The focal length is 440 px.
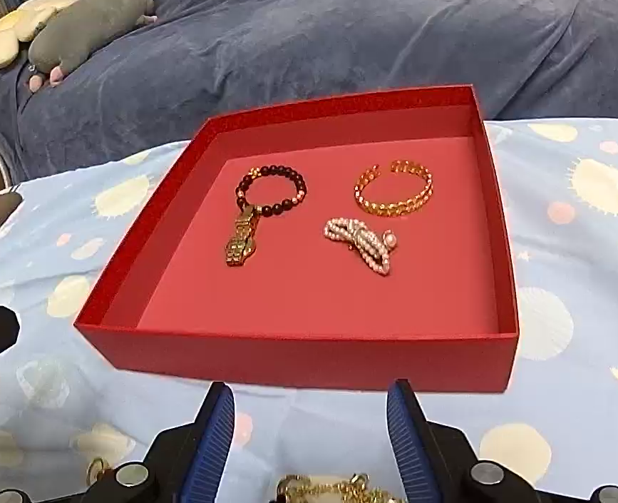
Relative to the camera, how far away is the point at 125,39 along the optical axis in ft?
3.480

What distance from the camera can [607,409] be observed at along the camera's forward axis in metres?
0.169

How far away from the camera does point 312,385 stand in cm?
21.6

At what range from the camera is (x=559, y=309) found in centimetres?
21.7

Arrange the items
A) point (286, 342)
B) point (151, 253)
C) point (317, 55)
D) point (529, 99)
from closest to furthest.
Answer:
point (286, 342), point (151, 253), point (529, 99), point (317, 55)

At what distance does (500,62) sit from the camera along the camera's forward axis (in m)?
0.676

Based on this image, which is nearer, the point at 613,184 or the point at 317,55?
the point at 613,184

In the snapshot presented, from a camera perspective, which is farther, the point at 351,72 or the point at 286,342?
the point at 351,72

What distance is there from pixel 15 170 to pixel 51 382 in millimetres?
1133

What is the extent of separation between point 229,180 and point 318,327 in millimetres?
194

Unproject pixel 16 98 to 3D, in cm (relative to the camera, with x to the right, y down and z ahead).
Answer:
(-85.1, -46.0, 102.3)

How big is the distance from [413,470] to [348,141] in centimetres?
32.6

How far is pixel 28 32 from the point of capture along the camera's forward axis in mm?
989

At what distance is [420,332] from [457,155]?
0.557 feet

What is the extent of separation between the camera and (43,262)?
0.372 m

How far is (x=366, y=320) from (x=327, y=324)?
0.023 metres

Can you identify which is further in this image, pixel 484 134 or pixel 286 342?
pixel 484 134

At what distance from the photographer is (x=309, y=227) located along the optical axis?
12.52 inches

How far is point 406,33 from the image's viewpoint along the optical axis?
707 millimetres

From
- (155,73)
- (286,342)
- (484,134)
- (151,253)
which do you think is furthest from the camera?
(155,73)

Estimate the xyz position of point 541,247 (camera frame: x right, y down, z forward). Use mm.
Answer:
(146, -4, 249)

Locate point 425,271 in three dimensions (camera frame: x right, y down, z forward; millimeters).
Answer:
(70, 12, 260)

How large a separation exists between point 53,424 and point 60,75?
1.091 meters
